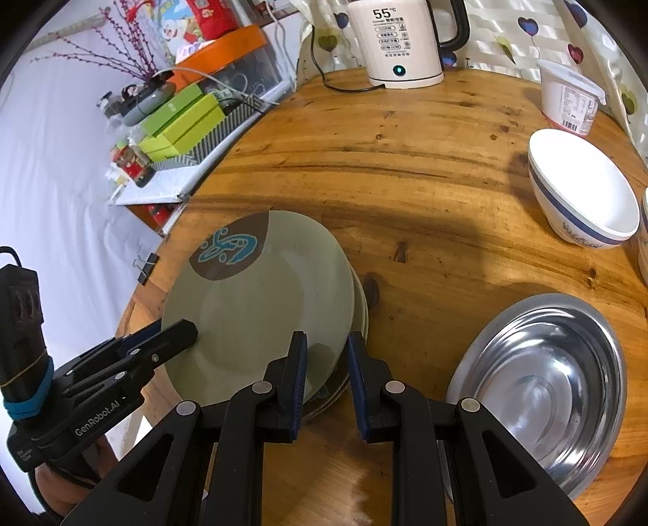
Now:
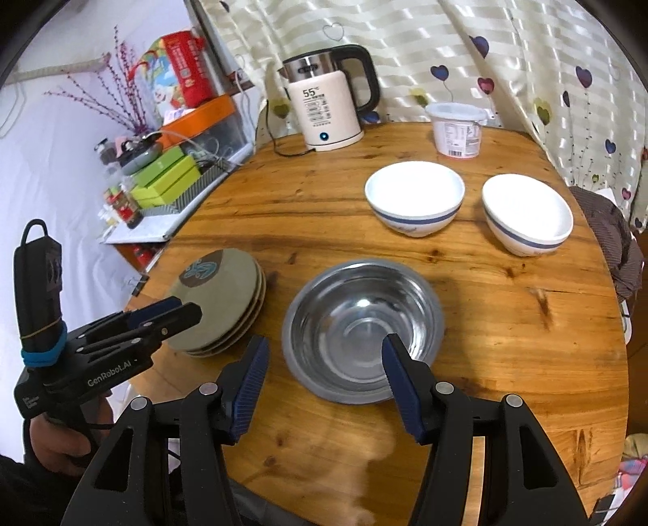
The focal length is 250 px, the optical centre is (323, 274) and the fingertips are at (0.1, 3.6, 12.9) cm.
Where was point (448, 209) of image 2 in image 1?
[634, 228]
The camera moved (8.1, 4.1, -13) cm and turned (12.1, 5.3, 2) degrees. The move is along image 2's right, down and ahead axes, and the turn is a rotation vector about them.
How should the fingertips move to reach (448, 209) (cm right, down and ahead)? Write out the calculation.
Same point in image 1: (634, 228)
Lens distortion: too large to triangulate
Depth ~ 21.1 cm
Right of the camera ~ 12.0 cm
Down from the camera ~ -6.3 cm
From the fingertips = (right, down, depth) - fingertips = (12.0, -6.3, 21.1) - (0.1, 3.6, 12.9) = (11.9, -9.9, 8.2) cm
If I closed now, would that point be between the fingertips? no
